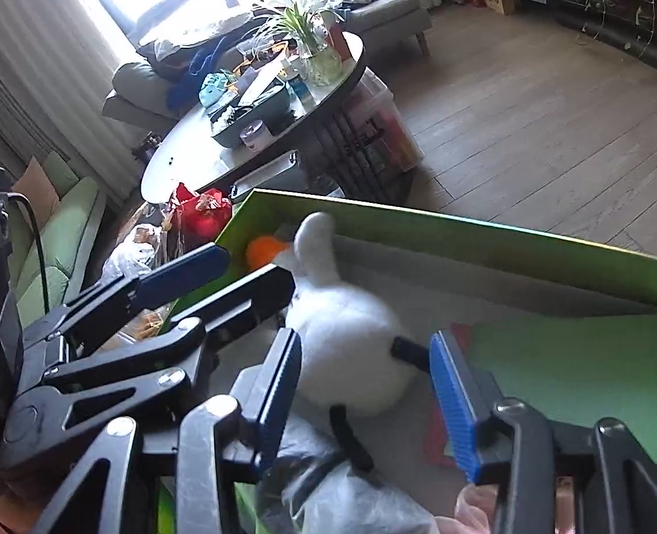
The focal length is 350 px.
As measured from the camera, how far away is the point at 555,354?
0.403 feet

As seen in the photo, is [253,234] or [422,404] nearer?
[422,404]

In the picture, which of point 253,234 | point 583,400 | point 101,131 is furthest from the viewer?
point 101,131

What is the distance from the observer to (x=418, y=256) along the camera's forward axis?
0.18 metres

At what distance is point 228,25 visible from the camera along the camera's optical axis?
3.763 ft

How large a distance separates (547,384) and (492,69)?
4.838 feet

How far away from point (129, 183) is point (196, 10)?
1.26 meters

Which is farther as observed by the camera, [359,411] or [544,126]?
[544,126]

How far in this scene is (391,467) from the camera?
0.463 feet

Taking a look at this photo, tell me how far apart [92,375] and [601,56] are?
1.66 meters

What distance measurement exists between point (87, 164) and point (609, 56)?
300.7 centimetres

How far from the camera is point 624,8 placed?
0.67m

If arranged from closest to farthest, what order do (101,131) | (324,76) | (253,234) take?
(253,234)
(324,76)
(101,131)

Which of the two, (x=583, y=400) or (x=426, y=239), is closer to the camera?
(x=583, y=400)

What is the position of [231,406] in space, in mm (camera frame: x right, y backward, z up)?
(-24, -79, -34)

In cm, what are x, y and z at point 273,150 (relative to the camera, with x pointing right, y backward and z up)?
(-11.3, -67.4, 23.0)

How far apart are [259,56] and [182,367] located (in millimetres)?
1007

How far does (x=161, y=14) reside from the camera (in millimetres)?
1609

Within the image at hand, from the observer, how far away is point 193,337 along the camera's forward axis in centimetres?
10.8

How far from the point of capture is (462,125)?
1067mm

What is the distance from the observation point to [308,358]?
163 mm

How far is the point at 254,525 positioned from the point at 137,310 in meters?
0.12

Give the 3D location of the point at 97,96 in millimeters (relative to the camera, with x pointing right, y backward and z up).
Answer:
(-1505, -1704, 1036)
